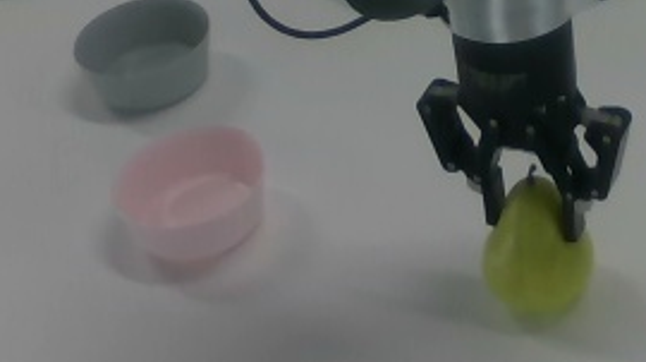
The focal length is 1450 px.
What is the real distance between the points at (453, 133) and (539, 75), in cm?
11.0
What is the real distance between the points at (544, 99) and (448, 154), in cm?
10.6
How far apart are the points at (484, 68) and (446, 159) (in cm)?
11.5
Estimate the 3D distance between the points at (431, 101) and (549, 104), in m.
0.08
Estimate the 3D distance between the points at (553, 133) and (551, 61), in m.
0.06
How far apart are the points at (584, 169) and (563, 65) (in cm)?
9.4
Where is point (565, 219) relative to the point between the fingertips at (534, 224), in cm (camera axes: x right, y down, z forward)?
1.8, -0.8, -3.0
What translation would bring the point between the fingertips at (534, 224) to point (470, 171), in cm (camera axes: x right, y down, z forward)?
-4.4, -3.8, -1.8
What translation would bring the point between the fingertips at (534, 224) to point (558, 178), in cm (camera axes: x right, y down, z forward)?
1.1, -3.7, -5.0
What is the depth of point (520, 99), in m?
0.88
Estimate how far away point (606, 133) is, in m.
0.89
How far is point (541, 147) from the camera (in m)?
0.91
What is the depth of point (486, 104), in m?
0.89
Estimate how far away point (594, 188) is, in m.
0.92
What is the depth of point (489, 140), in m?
0.93
